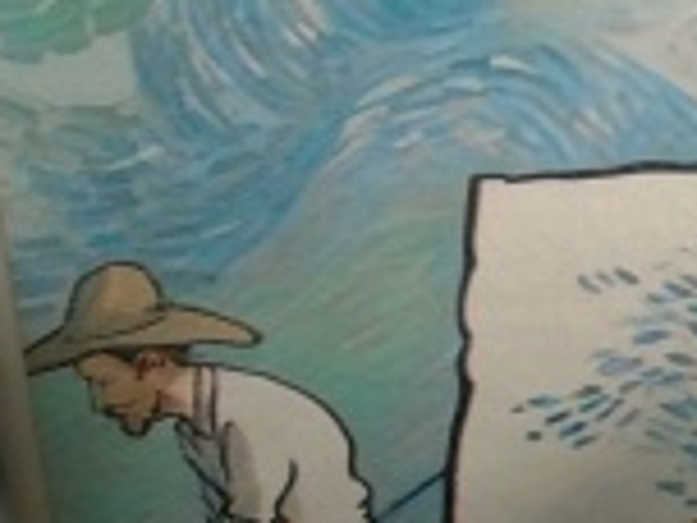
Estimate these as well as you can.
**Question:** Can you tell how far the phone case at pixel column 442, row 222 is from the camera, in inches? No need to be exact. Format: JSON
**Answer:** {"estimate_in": 3}

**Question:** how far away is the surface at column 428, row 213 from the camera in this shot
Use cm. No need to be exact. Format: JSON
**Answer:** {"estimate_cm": 8}

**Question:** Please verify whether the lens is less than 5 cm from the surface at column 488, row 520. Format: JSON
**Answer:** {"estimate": false}

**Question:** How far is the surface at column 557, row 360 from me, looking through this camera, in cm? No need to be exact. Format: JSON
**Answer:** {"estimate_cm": 8}

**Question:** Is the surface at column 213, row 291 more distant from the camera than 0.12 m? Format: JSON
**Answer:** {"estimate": false}

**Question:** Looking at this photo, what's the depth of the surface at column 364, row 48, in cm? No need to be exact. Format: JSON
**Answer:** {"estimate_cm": 8}

